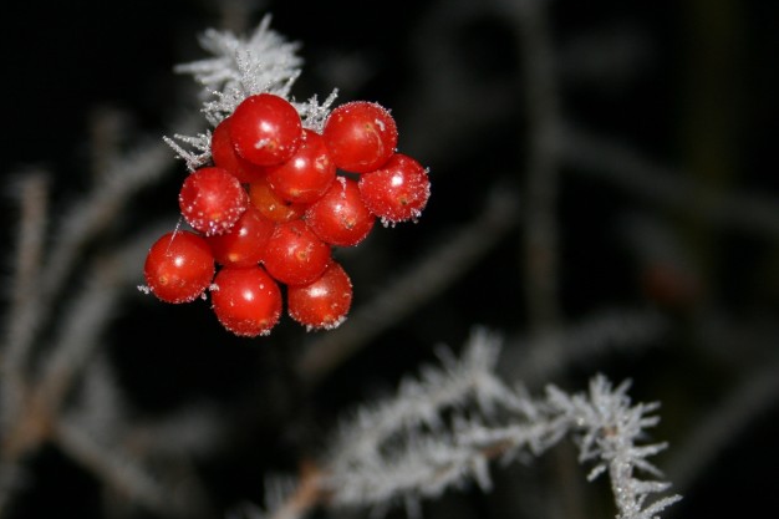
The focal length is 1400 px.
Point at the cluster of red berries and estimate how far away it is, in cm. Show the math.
Pixel: (284, 213)
Edge pixels: (162, 300), (393, 126)
Size in the image = √((393 - 162)² + (300 - 126)²) = 289 px
True size ≈ 3.4 cm
Distance from the camera = focal length × true size / size in the image = 1400 × 3.4 / 289 = 16.5 cm
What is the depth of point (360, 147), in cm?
16.2
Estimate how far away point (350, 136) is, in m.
0.162
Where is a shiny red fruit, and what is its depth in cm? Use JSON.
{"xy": [265, 128], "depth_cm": 15.6}
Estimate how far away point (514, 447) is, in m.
0.184
